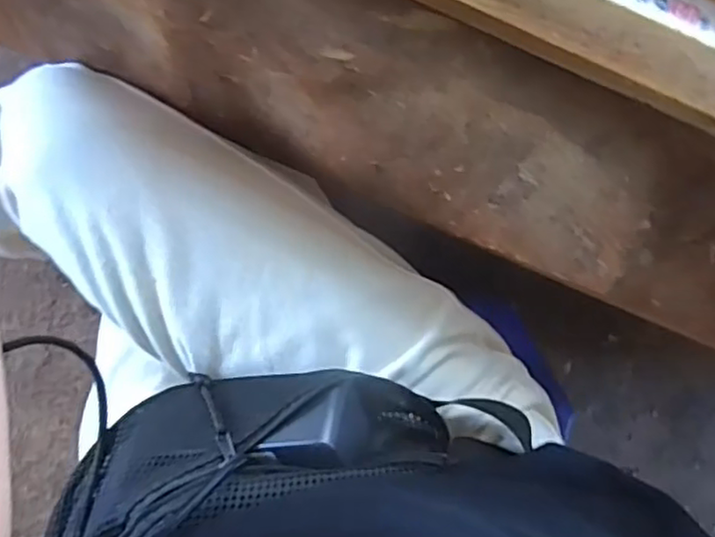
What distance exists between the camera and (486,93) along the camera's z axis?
0.34 metres

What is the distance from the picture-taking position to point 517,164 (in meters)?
0.37

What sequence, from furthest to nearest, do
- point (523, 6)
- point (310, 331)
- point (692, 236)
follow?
point (310, 331) → point (692, 236) → point (523, 6)

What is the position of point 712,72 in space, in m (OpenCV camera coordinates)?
(0.159, -0.087, 0.269)

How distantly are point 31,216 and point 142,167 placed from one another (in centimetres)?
9.4

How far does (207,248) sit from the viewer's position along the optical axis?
40.4cm

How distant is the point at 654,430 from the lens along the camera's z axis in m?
1.02

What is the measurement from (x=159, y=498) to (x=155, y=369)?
0.12 m

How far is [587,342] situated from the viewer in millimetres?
1019

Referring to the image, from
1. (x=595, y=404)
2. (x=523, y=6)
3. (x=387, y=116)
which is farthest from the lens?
(x=595, y=404)

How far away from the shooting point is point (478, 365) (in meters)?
0.45

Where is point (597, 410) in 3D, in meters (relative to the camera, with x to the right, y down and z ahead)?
(0.383, 0.220, 1.029)

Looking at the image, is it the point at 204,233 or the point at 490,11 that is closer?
the point at 490,11

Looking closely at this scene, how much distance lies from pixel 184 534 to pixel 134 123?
22.8cm

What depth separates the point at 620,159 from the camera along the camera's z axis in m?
0.33

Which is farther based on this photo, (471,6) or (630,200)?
(630,200)

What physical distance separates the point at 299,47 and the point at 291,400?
19.7 centimetres

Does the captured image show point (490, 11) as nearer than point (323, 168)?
Yes

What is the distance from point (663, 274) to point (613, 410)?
0.72 m

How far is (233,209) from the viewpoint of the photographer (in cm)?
40.8

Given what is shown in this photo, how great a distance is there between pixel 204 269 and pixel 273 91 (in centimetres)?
11.6

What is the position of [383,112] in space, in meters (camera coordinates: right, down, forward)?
(0.016, -0.092, 0.372)

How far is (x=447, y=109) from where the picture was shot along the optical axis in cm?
35.6
